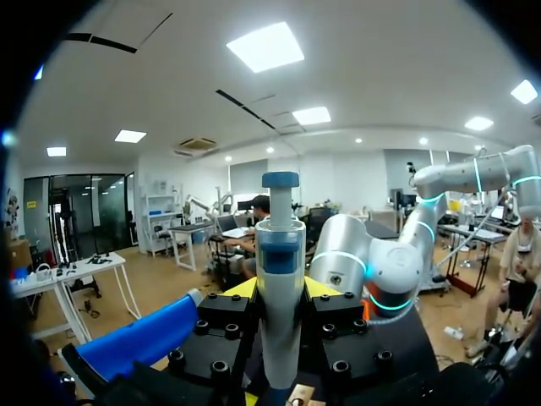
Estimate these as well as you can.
Question: How far does the surface at (x=170, y=302) lie from the point of view of this shot?
A) 174 cm B) 470 cm C) 286 cm
Answer: A

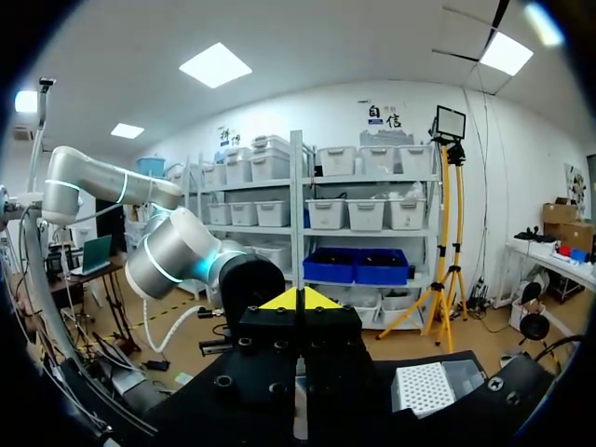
Question: How far does the surface at (x=358, y=310) lie from the point of view of this shot?
A) 235 cm B) 139 cm C) 395 cm D) 83 cm
Answer: B

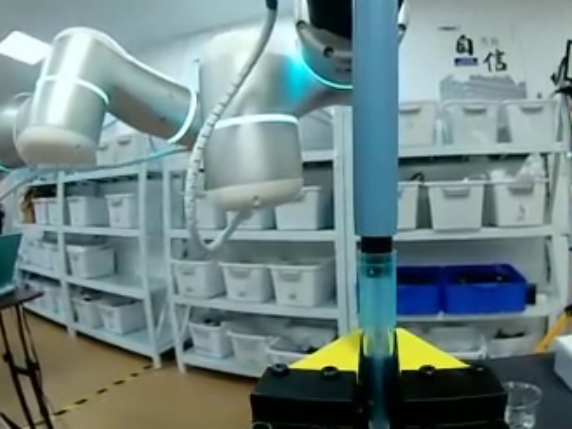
Question: How far does the surface at (x=122, y=414) lie from the point of view of this shot?
A) 168 cm B) 115 cm
Answer: A

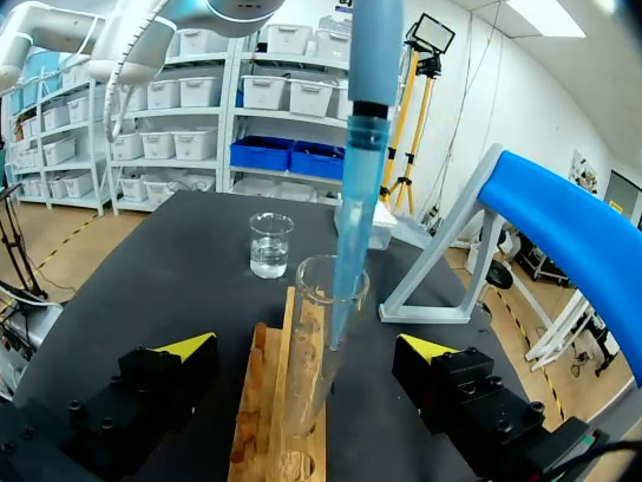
Question: How far does the surface at (x=496, y=292) lie from the point of view of this shot?
A) 337 cm B) 1135 cm C) 619 cm D) 184 cm
Answer: D

